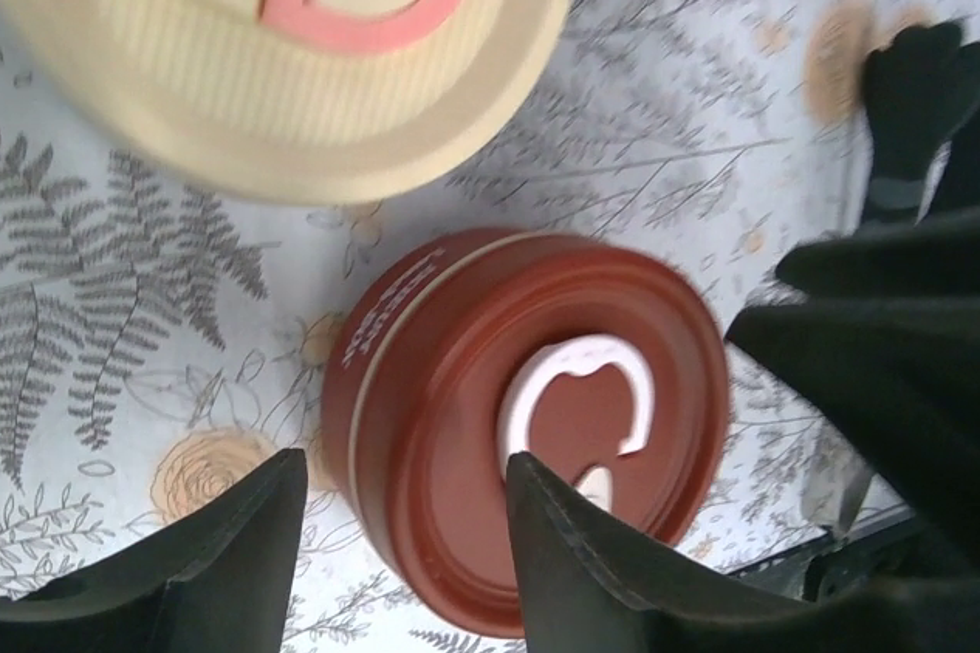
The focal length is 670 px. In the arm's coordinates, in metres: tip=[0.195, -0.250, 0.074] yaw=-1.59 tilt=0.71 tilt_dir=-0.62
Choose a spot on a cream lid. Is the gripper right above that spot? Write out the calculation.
Cream lid: at (310, 101)
Spot straight below the gripper: (373, 432)
Error right in the image: about -0.016 m
Error up in the image: about 0.076 m
Image right, in the arm's axes = (cos(yaw), sin(yaw)) = (cos(-1.59), sin(-1.59)) = (-0.019, -1.000)
Image up, in the arm's axes = (-sin(yaw), cos(yaw)) = (1.000, -0.019)
Move = error right * image right + error up * image up = -0.016 * (-0.019, -1.000) + 0.076 * (1.000, -0.019) = (0.076, 0.015) m
New position = tip + move = (0.195, -0.250) + (0.076, 0.015) = (0.271, -0.235) m
Distance to move = sqrt(0.076^2 + 0.015^2) = 0.077 m
Lined up (within 0.02 m)? 0.077 >= 0.02, so no
